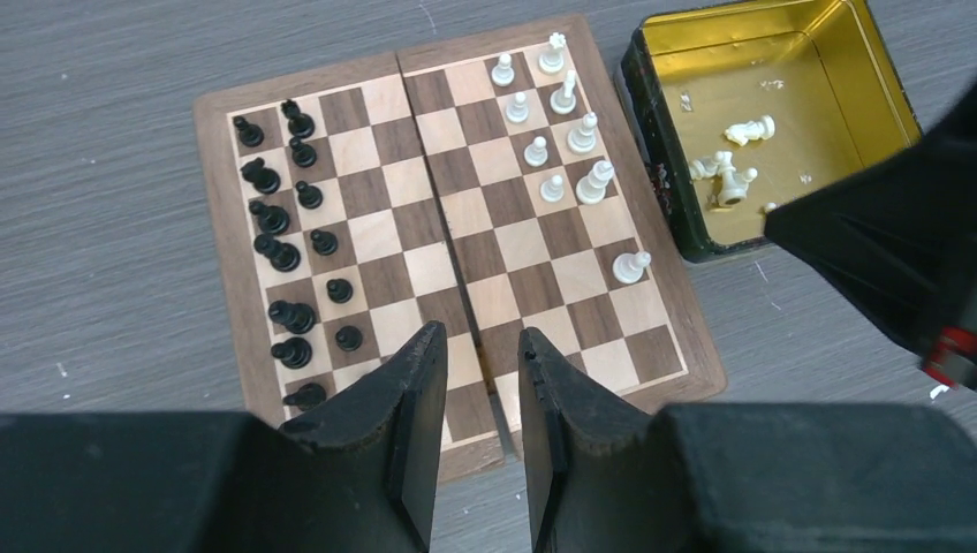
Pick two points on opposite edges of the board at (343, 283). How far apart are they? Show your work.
Physical size ~ 14.2 cm
Edge pixels: (229, 314), (449, 255)
Apparent size = sqrt((449 - 229)**2 + (314 - 255)**2) = 228 px
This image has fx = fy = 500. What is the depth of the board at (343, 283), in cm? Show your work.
Distance from the camera = focal length * physical size / apparent size = 500 * 14.2 / 228 = 31.1 cm
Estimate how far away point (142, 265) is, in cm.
33.6
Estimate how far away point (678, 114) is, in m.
0.38
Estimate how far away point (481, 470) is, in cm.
29.8
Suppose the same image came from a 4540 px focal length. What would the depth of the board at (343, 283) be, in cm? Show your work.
Distance from the camera = focal length * physical size / apparent size = 4540 * 14.2 / 228 = 282.8 cm
